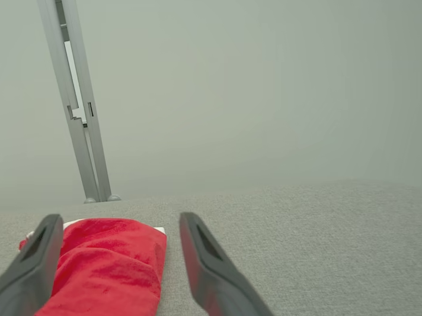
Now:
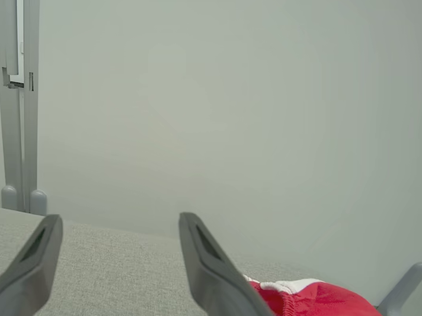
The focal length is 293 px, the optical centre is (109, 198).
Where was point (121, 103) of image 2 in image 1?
[164, 103]
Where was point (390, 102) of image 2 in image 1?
[394, 29]
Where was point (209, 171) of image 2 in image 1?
[255, 136]
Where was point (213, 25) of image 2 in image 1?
[222, 20]
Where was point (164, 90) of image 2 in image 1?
[197, 82]
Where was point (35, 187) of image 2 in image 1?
[110, 193]
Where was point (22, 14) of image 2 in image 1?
[72, 62]
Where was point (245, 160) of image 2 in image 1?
[283, 117]
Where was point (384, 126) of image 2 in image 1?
[397, 50]
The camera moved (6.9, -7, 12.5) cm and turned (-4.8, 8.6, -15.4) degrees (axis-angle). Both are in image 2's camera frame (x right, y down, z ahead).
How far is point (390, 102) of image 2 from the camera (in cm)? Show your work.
Same point in image 1: (394, 29)
Lens distortion: too large to triangulate
Depth by eye: about 51.8 cm
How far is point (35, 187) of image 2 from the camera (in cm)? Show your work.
Same point in image 1: (110, 193)
Lens distortion: small
With the camera's turn undone = (110, 193) rotated by (4.8, -8.6, 15.4) degrees = (71, 163)
Parallax in x = 71 - 35 = 36 px
Pixels from centre = 71 - 109 = -38 px
Depth = (focal length * move right - pixels from centre * move ahead) / parallax = (293 * 6.9 - (-38) * 12.5) / 36 = (2021.7 - (-475)) / 36 = 2496.7 / 36 = 69.4 cm
